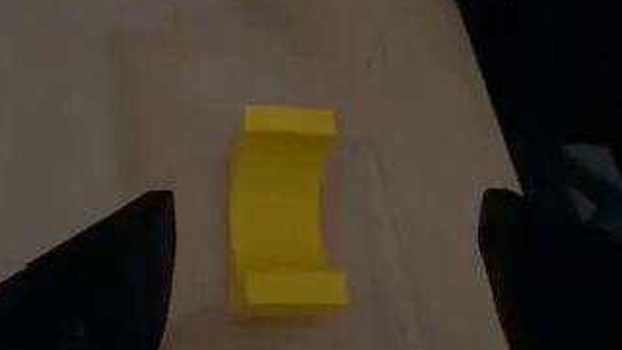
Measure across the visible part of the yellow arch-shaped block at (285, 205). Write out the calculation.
Physical size ≈ 6.4 cm
Edges: (283, 105), (289, 316)
Apparent size = √((289 − 283)² + (316 − 105)²) = 211 px
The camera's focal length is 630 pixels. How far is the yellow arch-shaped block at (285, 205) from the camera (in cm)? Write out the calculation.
Depth = focal length × physical size ÷ apparent size = 630 × 6.4 ÷ 211 = 19.1 cm
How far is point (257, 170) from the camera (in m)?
0.202
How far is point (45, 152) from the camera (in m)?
0.207
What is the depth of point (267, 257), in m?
0.192
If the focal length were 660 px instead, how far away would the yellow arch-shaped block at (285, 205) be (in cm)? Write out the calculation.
Depth = focal length × physical size ÷ apparent size = 660 × 6.4 ÷ 211 = 20.0 cm
